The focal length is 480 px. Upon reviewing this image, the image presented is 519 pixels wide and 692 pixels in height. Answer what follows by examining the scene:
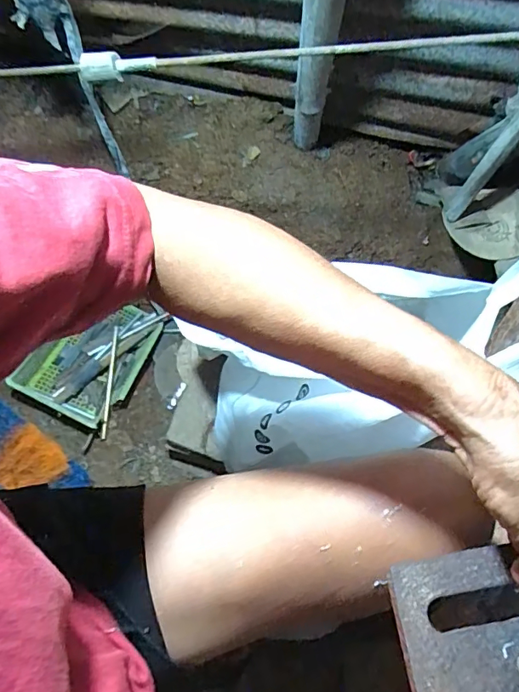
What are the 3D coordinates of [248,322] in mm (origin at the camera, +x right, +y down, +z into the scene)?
(-5, -13, 257)

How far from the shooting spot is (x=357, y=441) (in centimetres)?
45.8

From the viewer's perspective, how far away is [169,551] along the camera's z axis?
377 millimetres

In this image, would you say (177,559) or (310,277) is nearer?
(310,277)

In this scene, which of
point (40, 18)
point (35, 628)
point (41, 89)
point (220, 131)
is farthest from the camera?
point (220, 131)

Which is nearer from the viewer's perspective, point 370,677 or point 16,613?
point 16,613

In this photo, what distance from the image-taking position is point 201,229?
10.49 inches

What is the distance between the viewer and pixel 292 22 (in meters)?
0.58

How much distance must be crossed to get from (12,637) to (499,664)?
226mm

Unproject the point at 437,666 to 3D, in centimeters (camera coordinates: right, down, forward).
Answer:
(8.8, 15.5, 24.2)

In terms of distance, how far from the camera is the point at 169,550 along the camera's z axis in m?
0.38

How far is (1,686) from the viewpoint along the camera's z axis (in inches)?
8.71

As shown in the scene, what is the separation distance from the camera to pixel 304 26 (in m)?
0.58

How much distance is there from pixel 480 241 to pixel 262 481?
57.5cm

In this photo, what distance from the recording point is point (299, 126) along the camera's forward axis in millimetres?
808

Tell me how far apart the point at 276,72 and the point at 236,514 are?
634mm

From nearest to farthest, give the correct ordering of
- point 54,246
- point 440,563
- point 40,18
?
point 54,246
point 440,563
point 40,18

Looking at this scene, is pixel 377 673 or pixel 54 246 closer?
pixel 54 246

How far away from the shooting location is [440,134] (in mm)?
768

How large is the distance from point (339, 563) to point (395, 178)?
717 millimetres

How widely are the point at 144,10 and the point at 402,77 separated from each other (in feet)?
1.17

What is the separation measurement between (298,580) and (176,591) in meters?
0.09

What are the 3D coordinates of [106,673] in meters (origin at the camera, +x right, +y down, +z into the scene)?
(-0.092, 0.200, 0.322)
